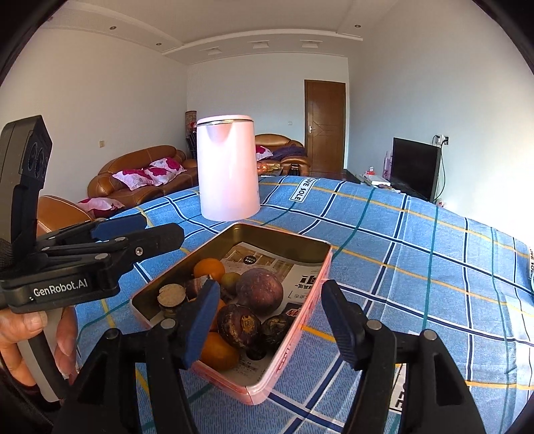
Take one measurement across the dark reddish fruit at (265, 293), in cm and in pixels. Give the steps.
True span ≈ 4.6 cm
Edge pixels: (239, 279), (281, 302)
Span in pixels = √((281 - 239)² + (302 - 279)²) = 48 px
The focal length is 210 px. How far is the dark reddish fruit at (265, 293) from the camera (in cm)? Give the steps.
Distance = focal length · true span / span in pixels = 210 · 4.6 / 48 = 20.1 cm
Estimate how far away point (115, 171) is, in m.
1.884
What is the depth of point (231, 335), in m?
0.140
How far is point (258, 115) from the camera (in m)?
3.762
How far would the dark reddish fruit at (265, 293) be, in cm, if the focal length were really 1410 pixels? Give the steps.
Distance = focal length · true span / span in pixels = 1410 · 4.6 / 48 = 135.1 cm
